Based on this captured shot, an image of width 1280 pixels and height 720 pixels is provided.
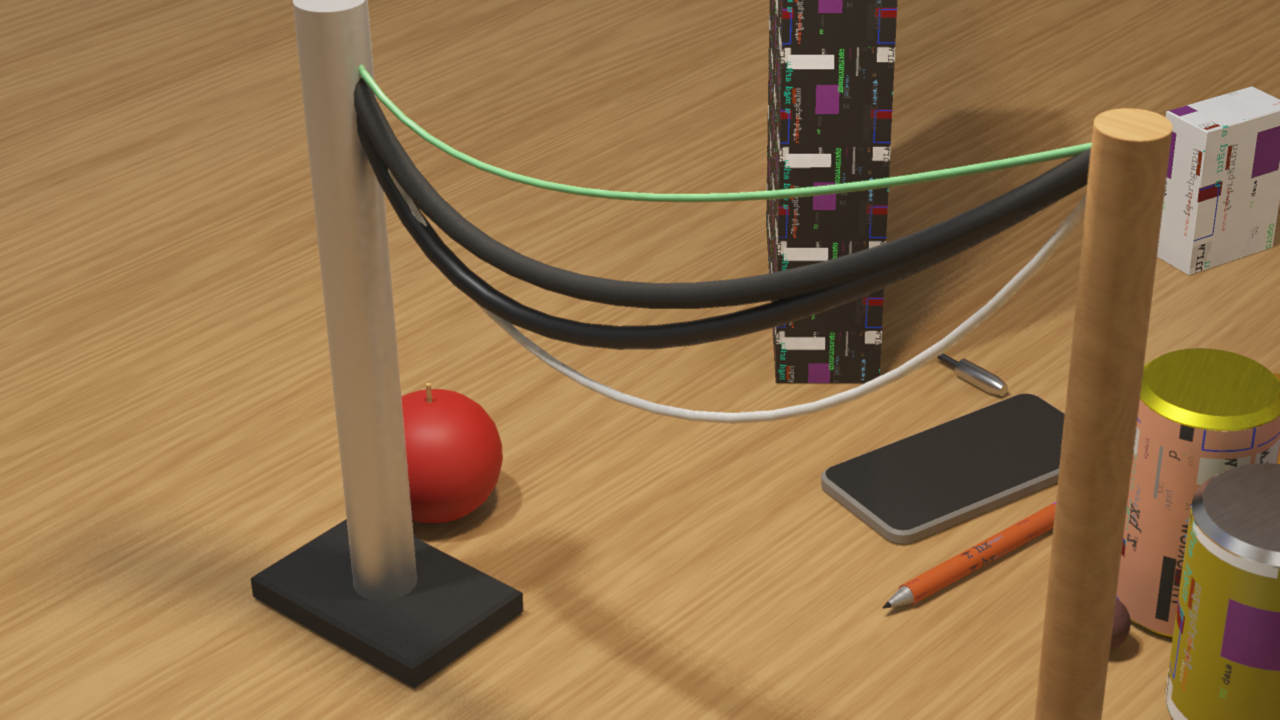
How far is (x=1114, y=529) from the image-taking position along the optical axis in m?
0.713

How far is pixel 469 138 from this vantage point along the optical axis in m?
1.477

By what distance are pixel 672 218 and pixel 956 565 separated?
407 mm

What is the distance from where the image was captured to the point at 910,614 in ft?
3.334

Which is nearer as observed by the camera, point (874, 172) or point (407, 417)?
point (407, 417)

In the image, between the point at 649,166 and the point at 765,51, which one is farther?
the point at 765,51

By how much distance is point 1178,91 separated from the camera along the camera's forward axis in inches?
60.05

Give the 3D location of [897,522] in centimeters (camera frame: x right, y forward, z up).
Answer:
(12.7, 106.6, -8.0)

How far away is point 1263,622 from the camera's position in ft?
2.894

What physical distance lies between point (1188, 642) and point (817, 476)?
252 millimetres

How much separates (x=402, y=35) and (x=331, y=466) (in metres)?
0.588

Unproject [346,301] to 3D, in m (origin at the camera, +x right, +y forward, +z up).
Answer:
(-0.125, 0.926, 0.025)

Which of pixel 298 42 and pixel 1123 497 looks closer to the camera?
pixel 1123 497

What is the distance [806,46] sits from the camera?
109.3cm

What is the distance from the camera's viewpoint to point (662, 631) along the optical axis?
1008 millimetres

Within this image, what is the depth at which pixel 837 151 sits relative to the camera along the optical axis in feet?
3.682

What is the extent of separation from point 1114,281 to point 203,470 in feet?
1.979
